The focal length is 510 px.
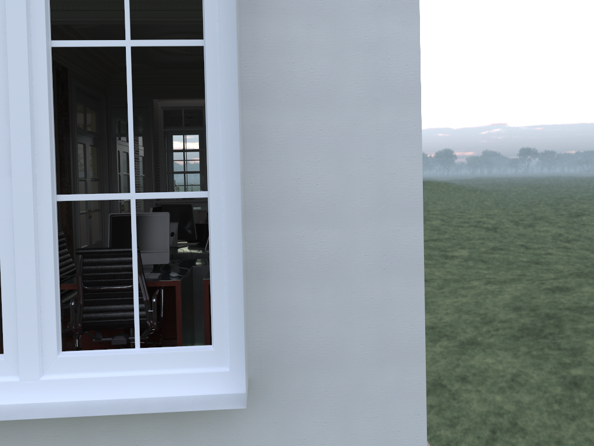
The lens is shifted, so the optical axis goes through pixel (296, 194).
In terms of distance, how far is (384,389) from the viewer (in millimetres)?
2028

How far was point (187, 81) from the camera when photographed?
7287mm

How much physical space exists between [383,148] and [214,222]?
2.32 feet

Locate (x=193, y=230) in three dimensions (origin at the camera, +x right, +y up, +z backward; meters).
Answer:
(-1.16, -0.40, -5.75)

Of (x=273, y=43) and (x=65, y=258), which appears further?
(x=65, y=258)

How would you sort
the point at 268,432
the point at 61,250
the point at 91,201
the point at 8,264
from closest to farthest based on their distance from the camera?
the point at 8,264 < the point at 268,432 < the point at 61,250 < the point at 91,201

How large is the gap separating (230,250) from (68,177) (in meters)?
4.63

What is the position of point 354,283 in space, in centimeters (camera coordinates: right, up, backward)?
(23, -35, -201)

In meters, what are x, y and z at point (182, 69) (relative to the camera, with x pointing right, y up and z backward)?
(-1.56, 1.70, -6.99)

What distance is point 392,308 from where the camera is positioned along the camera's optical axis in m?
2.02

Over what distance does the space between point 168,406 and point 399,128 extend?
132 centimetres

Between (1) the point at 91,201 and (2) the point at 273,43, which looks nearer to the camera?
(2) the point at 273,43

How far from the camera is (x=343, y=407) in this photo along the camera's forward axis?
2.02 metres

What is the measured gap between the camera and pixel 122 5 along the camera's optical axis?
4128mm

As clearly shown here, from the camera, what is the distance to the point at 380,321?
202 centimetres

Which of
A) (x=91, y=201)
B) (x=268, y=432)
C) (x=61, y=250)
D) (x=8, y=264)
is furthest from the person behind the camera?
(x=91, y=201)

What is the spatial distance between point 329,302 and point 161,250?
8.02 ft

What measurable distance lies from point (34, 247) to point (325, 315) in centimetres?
109

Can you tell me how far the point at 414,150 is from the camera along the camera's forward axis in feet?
6.60

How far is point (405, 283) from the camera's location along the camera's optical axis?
2.02 metres

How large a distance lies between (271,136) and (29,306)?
1057mm

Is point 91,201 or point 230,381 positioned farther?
point 91,201

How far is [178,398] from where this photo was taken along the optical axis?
1.82 m
